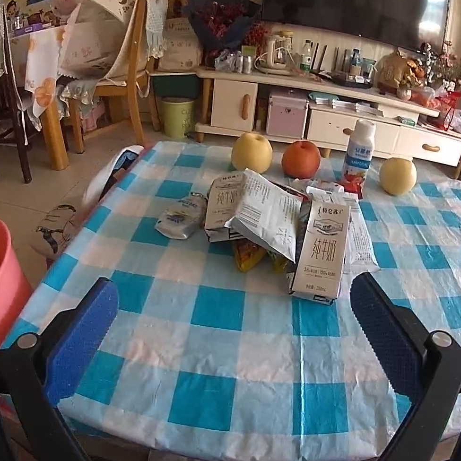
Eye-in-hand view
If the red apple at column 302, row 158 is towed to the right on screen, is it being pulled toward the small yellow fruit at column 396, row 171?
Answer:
Yes
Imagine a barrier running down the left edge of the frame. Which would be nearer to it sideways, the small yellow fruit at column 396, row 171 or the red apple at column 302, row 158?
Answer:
The red apple
